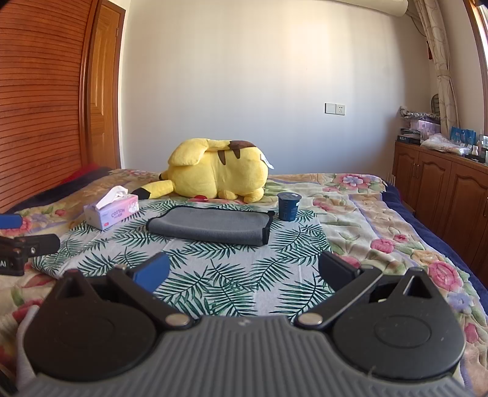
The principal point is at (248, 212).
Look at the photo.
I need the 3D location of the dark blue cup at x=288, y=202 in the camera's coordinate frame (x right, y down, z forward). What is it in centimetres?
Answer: [11.5, 0.3, 59.1]
